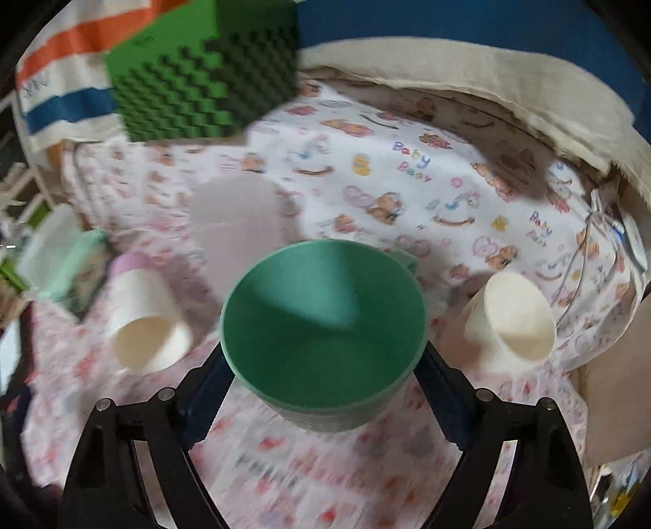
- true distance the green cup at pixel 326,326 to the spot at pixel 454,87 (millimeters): 196
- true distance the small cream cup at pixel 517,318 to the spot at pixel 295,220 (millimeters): 244
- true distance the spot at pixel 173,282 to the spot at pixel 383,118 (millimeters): 293
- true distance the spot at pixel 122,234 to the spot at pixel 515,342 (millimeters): 556
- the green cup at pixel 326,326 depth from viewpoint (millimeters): 141
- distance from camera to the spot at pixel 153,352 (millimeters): 199
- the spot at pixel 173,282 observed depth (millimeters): 260
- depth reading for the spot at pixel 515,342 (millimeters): 170
